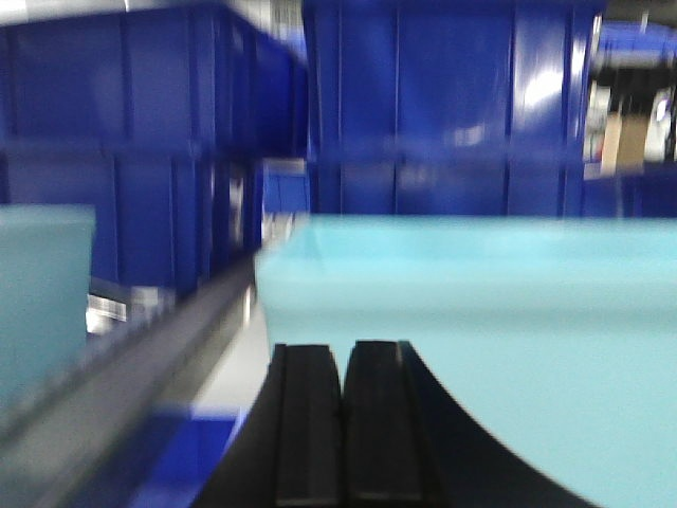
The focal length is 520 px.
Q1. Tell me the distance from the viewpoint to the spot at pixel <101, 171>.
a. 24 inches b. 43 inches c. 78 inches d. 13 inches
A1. a

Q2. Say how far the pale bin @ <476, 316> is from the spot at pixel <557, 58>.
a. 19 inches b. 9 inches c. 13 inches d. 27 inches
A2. a

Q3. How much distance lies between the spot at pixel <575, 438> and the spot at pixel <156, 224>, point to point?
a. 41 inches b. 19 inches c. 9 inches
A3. b

